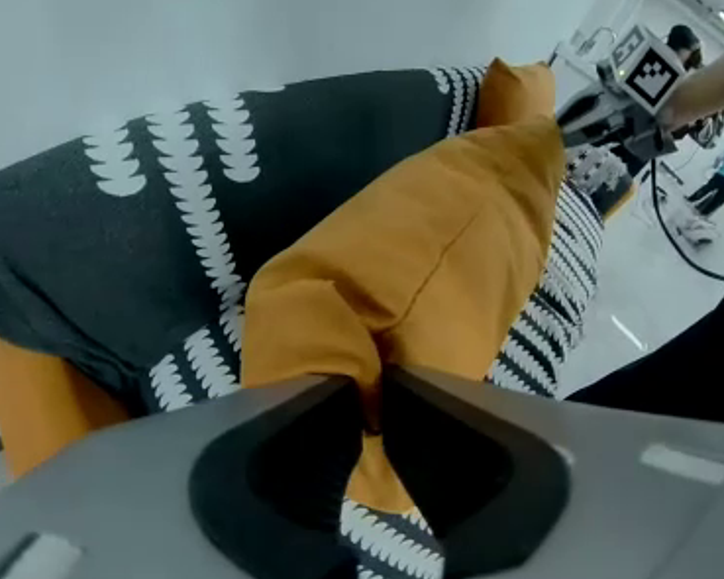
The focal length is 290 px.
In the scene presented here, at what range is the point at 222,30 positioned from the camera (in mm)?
212

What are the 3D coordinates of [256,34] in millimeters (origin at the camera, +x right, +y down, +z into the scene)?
(-121, -267, 238)

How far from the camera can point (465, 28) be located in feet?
1.456

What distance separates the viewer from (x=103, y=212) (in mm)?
223

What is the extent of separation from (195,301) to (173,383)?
12.8cm

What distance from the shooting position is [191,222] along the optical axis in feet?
0.981

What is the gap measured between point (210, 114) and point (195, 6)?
0.353ft

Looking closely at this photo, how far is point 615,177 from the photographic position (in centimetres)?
89.5

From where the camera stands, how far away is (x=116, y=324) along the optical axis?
11.78 inches

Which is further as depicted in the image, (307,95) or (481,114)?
(481,114)

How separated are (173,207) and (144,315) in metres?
0.145

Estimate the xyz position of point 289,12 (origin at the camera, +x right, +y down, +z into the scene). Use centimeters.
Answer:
(-8.7, -30.1, 23.8)

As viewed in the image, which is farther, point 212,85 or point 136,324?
point 136,324

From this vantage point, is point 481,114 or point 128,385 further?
point 481,114

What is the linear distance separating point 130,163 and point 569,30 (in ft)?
5.661

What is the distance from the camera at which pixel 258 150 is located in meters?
0.305

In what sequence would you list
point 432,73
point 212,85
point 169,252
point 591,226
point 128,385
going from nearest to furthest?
1. point 212,85
2. point 169,252
3. point 128,385
4. point 432,73
5. point 591,226

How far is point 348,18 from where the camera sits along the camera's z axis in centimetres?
28.7

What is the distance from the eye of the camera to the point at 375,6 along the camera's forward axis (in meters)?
0.292

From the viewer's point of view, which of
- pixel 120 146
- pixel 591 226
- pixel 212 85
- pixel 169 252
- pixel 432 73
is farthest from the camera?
pixel 591 226

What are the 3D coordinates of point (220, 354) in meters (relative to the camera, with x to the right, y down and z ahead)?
(-0.205, 0.099, 0.422)

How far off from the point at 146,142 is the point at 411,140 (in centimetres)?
42.9

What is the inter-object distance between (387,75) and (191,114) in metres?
0.301
